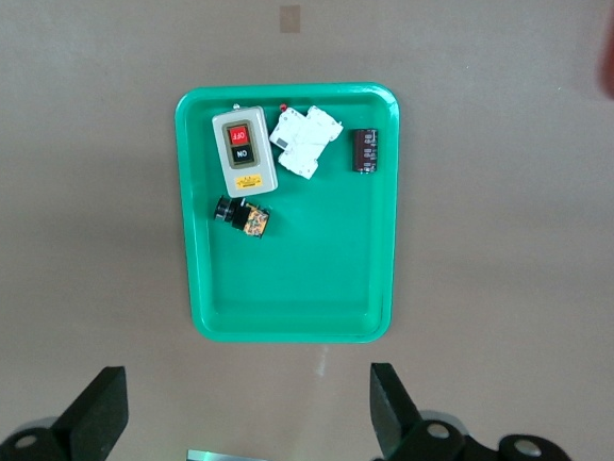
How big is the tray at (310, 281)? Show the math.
Actual size ≈ 32.9 cm
Opposite edges: (287, 85), (287, 341)
Apparent size = 341 - 85 = 256 px
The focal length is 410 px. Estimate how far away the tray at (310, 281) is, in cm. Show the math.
Distance from the camera = focal length · actual size / apparent size = 410 · 32.9 / 256 = 52.7 cm
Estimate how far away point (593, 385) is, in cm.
56.9
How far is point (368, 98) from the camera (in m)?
0.48
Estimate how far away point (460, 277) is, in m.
0.54
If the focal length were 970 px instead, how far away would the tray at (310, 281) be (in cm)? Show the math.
Distance from the camera = focal length · actual size / apparent size = 970 · 32.9 / 256 = 124.7 cm
